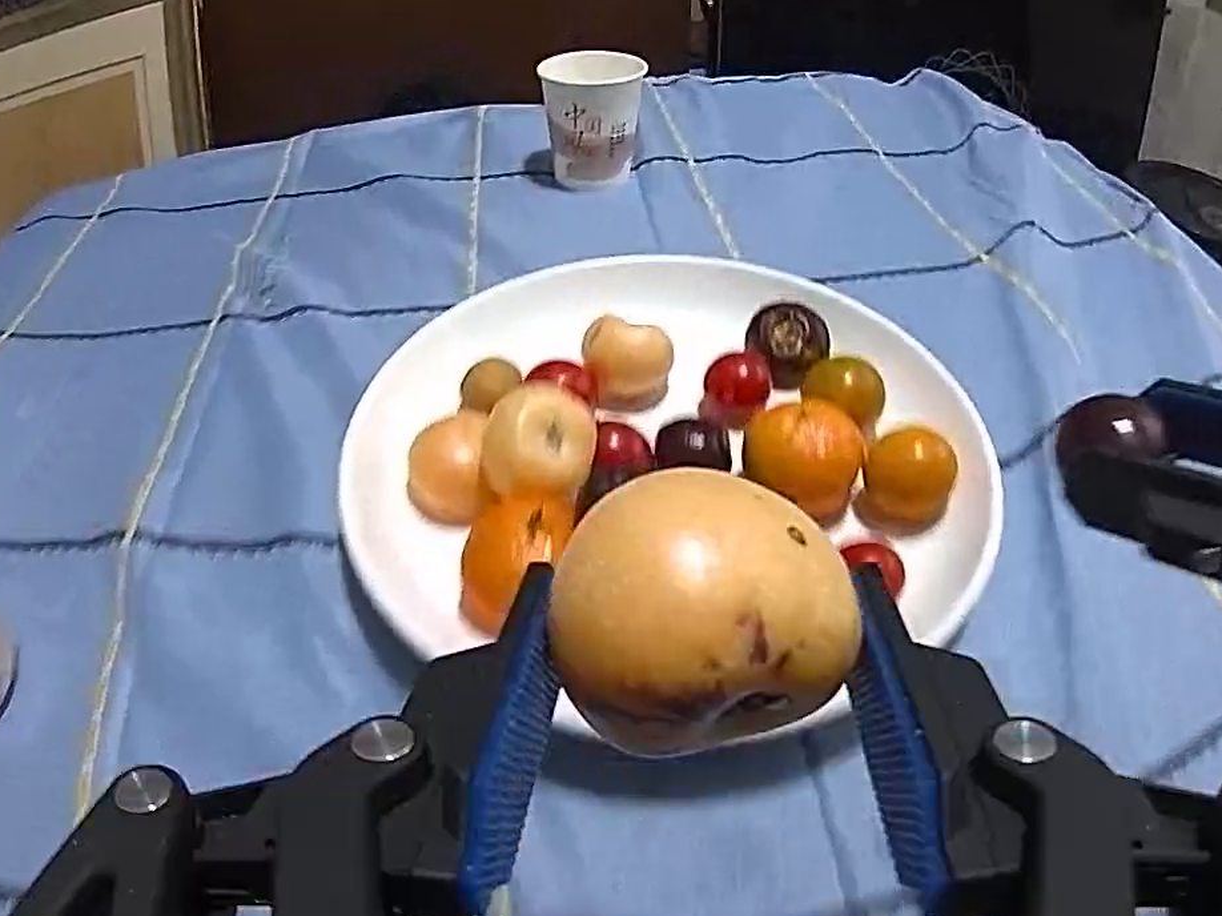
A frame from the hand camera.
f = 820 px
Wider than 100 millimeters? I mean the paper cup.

No.

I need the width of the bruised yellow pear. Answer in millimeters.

39 millimeters.

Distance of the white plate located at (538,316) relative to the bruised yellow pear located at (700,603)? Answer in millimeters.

310 millimeters.

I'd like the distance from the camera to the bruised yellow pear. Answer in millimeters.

94 millimeters.

